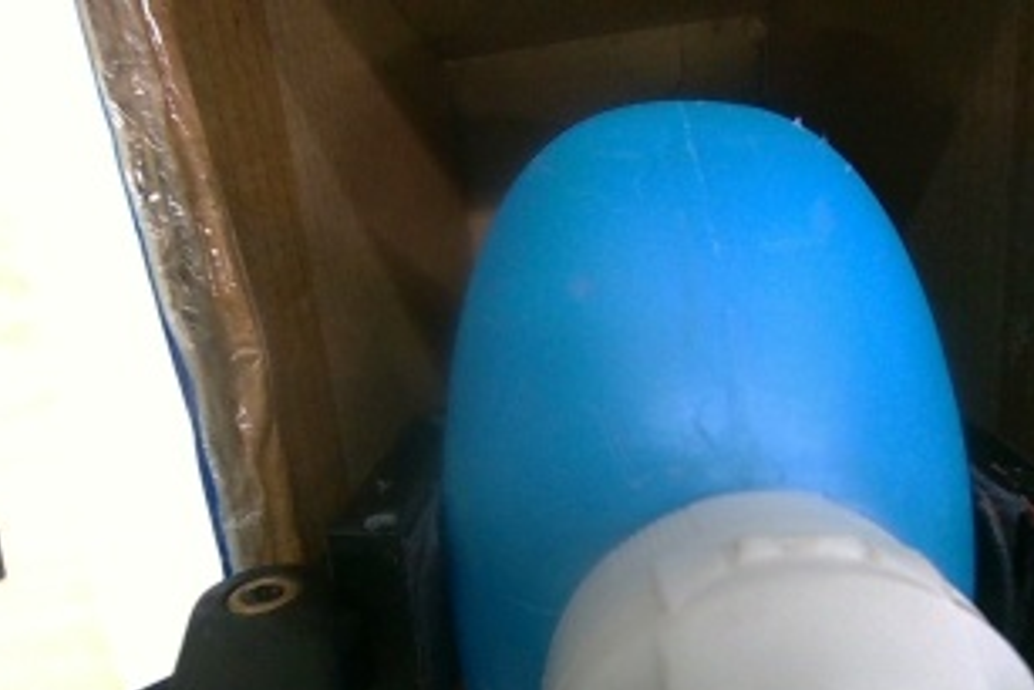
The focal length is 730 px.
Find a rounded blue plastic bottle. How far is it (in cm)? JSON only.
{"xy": [698, 361], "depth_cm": 7.1}
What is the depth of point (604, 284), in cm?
7.4
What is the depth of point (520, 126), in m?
0.209
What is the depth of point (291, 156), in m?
0.086
